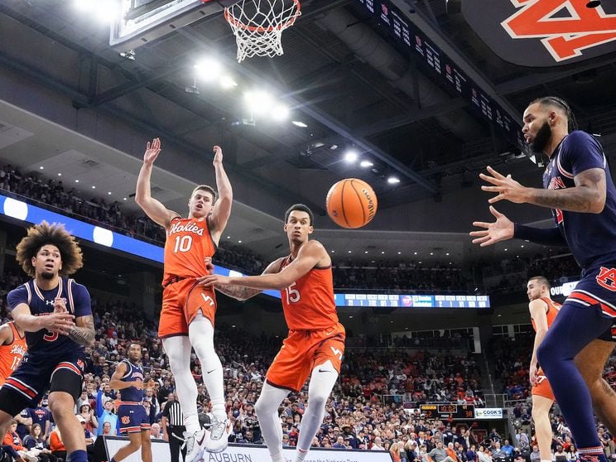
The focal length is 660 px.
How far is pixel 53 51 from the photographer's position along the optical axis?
61.4 ft

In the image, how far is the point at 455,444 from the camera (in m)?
18.9

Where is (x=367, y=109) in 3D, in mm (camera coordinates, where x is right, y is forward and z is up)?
(2016, 23476, 4235)

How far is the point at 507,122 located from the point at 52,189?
14.5 meters

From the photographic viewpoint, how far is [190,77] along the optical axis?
1814 cm

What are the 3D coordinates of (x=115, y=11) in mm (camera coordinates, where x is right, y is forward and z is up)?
(-2302, 7699, 2635)

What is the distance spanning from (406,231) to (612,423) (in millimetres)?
26142

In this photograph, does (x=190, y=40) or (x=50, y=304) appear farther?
(x=190, y=40)

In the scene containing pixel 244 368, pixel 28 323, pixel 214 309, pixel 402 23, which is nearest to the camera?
pixel 28 323

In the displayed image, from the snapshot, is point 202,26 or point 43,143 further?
point 43,143

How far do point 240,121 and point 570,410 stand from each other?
18.5 m

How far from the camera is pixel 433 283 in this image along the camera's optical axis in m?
32.9

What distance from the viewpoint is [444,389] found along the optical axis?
30.6 m

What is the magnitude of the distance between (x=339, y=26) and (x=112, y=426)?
1094cm

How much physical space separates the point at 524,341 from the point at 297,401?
1668 centimetres

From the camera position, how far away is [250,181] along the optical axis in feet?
85.7

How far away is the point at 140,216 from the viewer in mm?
25809

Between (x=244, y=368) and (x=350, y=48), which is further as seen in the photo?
(x=244, y=368)

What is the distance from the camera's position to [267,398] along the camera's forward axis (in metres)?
4.58

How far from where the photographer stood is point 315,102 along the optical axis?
1966 centimetres

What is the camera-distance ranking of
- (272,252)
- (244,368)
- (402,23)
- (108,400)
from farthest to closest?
(272,252) > (244,368) > (402,23) > (108,400)

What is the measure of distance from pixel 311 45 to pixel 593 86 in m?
10.2

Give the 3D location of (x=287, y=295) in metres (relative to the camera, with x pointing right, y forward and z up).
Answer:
(-0.15, 4.81, -0.46)
